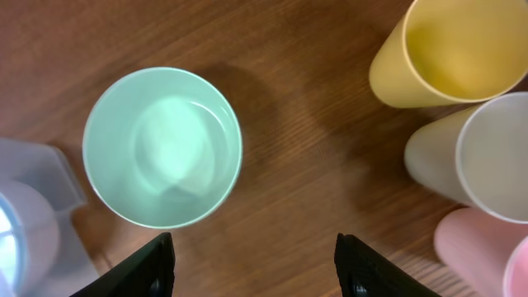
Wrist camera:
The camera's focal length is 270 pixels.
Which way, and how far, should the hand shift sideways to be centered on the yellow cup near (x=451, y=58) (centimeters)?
15.1 cm to the right or so.
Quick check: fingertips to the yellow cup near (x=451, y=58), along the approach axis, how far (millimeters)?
I'd say 152 mm.
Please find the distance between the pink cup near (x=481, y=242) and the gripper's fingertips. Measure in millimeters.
Close to 172 mm.
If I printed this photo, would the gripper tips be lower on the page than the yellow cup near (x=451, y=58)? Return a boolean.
True.
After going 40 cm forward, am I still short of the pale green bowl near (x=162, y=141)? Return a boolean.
False
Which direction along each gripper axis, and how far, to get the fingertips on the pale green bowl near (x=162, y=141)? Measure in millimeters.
It's 92 mm to the left, 25 mm down and 152 mm forward.
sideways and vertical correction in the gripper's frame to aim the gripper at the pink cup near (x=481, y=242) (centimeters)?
The sideways and vertical offset from the gripper's axis to the pink cup near (x=481, y=242) is 14.7 cm to the right and 6.1 cm down.
